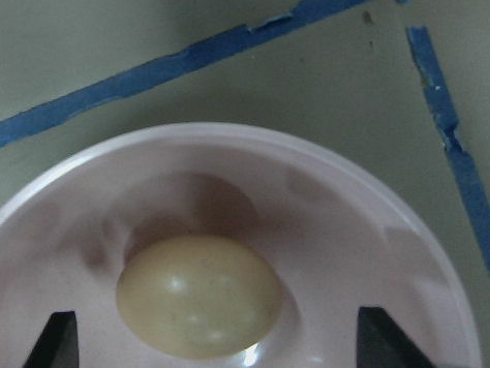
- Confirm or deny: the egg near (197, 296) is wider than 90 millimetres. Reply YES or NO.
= NO
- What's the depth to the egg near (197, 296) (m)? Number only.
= 0.166
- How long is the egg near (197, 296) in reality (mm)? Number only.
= 60
